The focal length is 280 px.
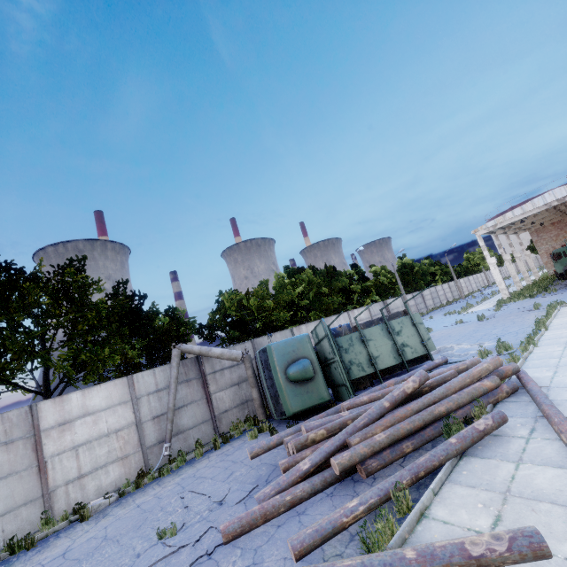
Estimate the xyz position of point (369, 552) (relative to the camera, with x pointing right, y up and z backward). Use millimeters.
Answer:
(1307, -4068, -4289)

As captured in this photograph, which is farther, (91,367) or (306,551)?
(91,367)

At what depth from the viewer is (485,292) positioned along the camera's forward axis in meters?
51.8

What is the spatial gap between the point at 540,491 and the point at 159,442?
458 inches

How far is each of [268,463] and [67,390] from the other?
254 ft

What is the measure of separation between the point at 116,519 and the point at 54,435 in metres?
3.78

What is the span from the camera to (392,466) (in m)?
6.47

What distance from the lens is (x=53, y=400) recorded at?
32.3ft

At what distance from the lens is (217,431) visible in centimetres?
1264

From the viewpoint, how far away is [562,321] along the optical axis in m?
14.9

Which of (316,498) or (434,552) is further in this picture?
(316,498)

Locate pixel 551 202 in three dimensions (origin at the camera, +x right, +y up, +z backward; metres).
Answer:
(25.05, 7.58, -26.50)

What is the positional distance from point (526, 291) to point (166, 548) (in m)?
38.9

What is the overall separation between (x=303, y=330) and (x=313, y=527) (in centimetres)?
1287

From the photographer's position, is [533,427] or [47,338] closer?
[533,427]

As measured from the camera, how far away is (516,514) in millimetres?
4270

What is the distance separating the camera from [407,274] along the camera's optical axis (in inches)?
2053

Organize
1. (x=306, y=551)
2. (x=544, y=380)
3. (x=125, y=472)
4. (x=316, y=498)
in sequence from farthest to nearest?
(x=125, y=472)
(x=544, y=380)
(x=316, y=498)
(x=306, y=551)

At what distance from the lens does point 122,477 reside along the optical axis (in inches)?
403

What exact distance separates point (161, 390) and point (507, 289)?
34.1m

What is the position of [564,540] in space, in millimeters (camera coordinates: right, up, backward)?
(3643, -3333, -3672)

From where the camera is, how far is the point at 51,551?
7.27 metres

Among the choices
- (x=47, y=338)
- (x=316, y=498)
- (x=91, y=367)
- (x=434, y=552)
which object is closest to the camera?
(x=434, y=552)
